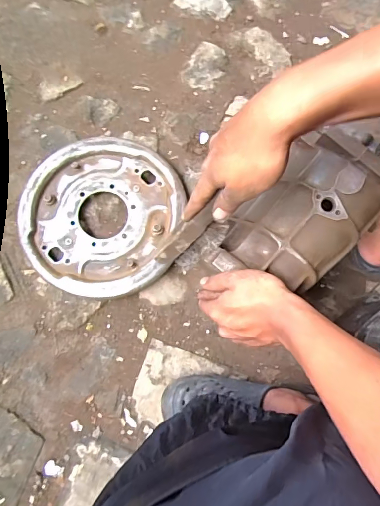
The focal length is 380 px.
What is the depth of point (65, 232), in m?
0.684
